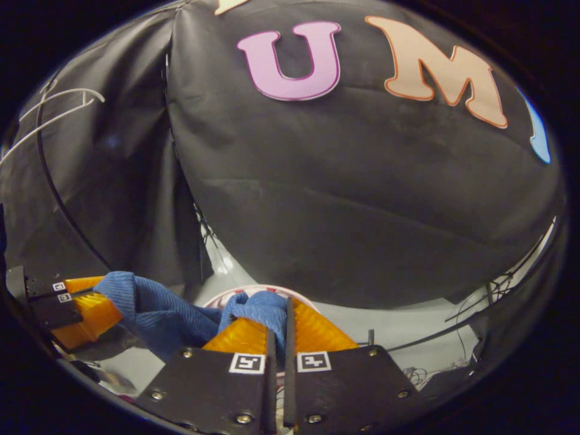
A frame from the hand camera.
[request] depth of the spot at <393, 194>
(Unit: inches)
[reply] It's 17.1 inches away.
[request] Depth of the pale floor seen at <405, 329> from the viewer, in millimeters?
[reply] It's about 669 millimeters away.
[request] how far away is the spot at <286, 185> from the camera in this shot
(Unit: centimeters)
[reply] The spot at <286, 185> sits about 54.5 centimeters away.
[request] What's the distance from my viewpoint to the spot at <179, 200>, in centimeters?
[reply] It's about 67.4 centimeters away.
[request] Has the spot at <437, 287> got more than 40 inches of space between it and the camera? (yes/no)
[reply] no
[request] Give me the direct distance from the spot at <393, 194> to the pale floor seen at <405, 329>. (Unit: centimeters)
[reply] Approximately 78.2 centimeters.
